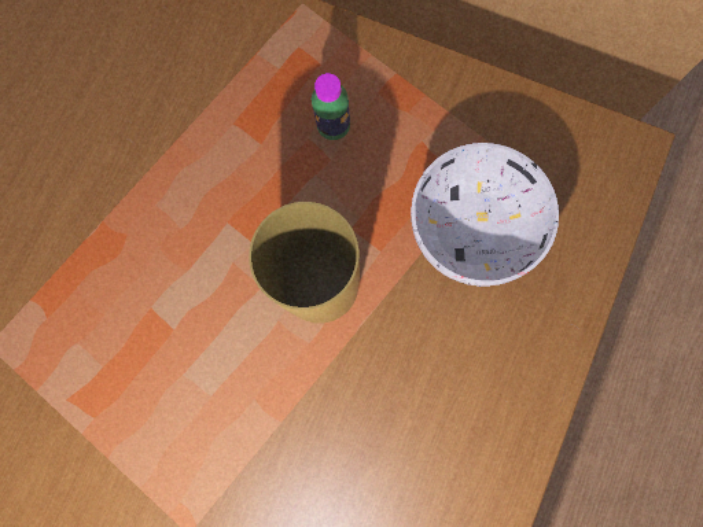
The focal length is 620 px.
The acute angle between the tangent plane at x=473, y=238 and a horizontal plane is 0 deg.
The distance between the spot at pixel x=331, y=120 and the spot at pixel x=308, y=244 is 15.6 cm.
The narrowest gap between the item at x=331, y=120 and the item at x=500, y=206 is 12.6 cm.
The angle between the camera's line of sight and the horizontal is 79 deg.
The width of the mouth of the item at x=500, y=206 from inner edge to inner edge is 16.0 cm.
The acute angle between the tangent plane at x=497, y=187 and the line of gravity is 40 deg.
